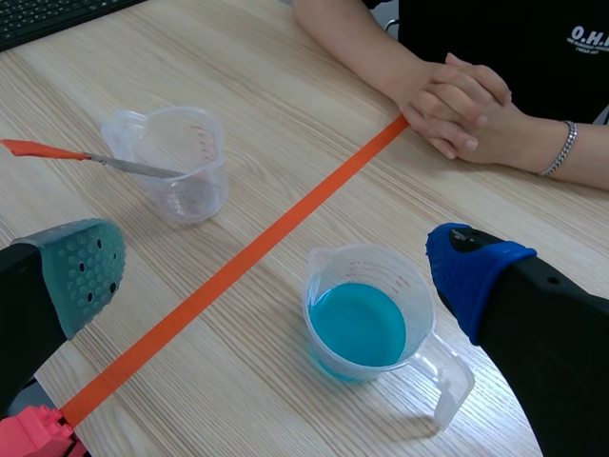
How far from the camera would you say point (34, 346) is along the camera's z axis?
0.08m

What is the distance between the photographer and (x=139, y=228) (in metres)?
0.38

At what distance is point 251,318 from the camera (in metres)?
0.34

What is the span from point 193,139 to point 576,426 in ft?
1.26

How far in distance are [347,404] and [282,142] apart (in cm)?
30.4

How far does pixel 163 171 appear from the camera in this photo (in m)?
0.36

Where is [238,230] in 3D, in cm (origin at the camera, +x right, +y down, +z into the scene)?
(-7.4, 0.5, 38.8)

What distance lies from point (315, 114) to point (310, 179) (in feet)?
0.37

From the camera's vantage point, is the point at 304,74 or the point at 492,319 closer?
the point at 492,319

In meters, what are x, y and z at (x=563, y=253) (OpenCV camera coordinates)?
(0.269, 0.029, 0.390)

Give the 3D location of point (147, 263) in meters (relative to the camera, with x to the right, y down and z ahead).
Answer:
(-0.159, 0.036, 0.362)

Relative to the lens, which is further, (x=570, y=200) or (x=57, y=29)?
(x=57, y=29)

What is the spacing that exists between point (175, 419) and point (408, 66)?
1.532 feet

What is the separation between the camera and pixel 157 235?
0.38m

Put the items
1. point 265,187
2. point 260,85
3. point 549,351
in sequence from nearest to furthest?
point 549,351 → point 265,187 → point 260,85

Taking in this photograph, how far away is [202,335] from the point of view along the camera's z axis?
0.33 metres

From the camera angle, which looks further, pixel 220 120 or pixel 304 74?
pixel 304 74

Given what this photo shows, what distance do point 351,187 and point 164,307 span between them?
23.4cm

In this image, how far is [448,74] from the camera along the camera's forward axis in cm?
41.0

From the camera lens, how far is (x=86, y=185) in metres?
0.41

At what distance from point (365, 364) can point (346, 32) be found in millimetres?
445

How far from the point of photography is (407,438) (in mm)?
289

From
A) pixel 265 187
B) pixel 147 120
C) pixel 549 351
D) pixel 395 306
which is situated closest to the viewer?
pixel 549 351
